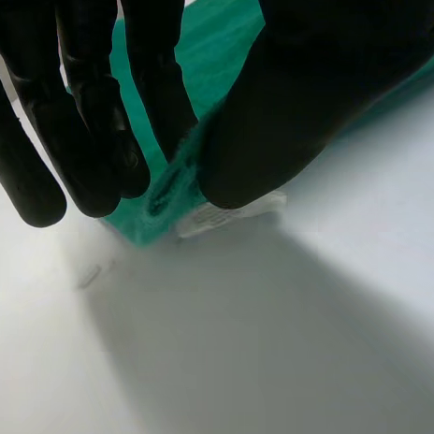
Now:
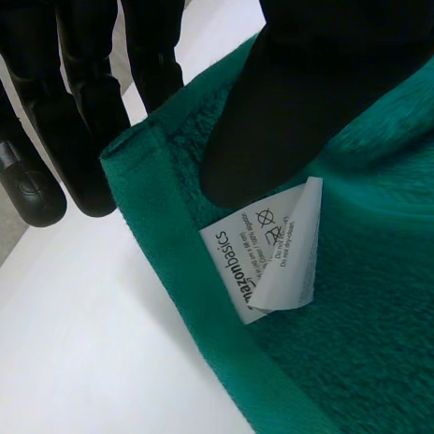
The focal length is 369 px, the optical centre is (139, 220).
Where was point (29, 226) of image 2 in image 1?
hidden
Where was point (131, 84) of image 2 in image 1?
hidden
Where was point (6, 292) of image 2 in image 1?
out of view
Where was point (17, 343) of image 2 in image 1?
out of view
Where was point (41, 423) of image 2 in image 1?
out of view
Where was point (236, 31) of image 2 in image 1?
out of view
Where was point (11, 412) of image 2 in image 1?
out of view
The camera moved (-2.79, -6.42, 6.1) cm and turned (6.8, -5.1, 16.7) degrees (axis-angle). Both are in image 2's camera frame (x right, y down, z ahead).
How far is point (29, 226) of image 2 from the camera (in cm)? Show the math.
Match in image 1: hidden, so can't triangulate
Depth by eye ≈ 64.4 cm
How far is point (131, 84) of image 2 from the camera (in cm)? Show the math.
Match in image 1: hidden, so can't triangulate
Depth by eye ≈ 64.8 cm
